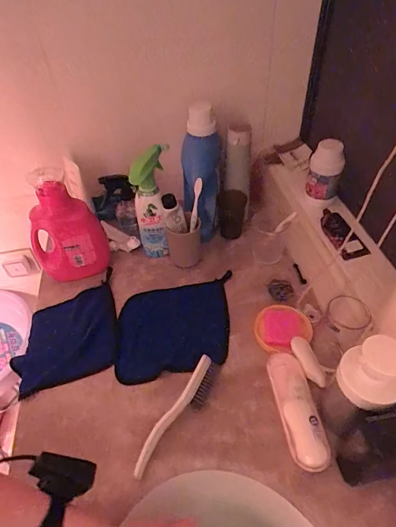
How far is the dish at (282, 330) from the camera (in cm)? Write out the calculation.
Edge pixels: (253, 329), (313, 329)
True size across the line of sight ≈ 10.6 cm
Apparent size = 313 - 253 = 60 px
Focal length ≈ 360 px
Distance from the camera = focal length × true size / apparent size = 360 × 10.6 / 60 = 63.6 cm
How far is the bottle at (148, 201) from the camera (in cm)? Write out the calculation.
Edge pixels: (151, 145), (150, 257)
True size across the line of sight ≈ 23.5 cm
Apparent size = √((151 - 150)² + (257 - 145)²) = 112 px
Distance from the camera = focal length × true size / apparent size = 360 × 23.5 / 112 = 75.5 cm
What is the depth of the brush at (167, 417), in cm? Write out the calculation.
Edge pixels: (209, 357), (133, 474)
True size across the line of sight ≈ 21.0 cm
Apparent size = √((209 - 133)² + (474 - 357)²) = 140 px
Distance from the camera = focal length × true size / apparent size = 360 × 21.0 / 140 = 54.0 cm
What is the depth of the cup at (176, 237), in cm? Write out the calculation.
Edge pixels: (197, 178), (195, 265)
True size across the line of sight ≈ 18.2 cm
Apparent size = √((197 - 195)² + (265 - 178)²) = 87 px
Distance from the camera = focal length × true size / apparent size = 360 × 18.2 / 87 = 75.3 cm
